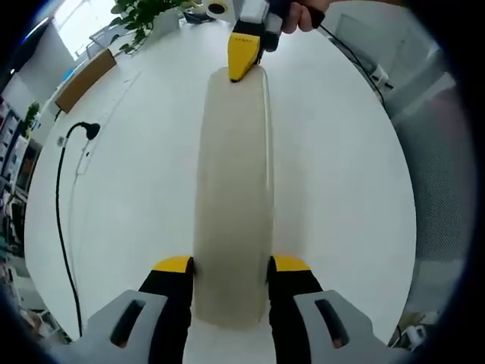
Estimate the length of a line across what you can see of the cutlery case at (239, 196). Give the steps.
Actual size ≈ 5.3 cm
Endpoints: (195, 194), (273, 199)
Apparent size = √((273 - 195)² + (199 - 194)²) = 78 px
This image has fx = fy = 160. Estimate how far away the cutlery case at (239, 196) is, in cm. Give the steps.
Distance = focal length × actual size / apparent size = 160 × 5.3 / 78 = 10.9 cm
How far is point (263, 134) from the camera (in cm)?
10.6
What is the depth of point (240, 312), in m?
0.086
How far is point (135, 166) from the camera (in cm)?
18.0
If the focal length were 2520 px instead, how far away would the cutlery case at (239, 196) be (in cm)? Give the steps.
Distance = focal length × actual size / apparent size = 2520 × 5.3 / 78 = 171.2 cm
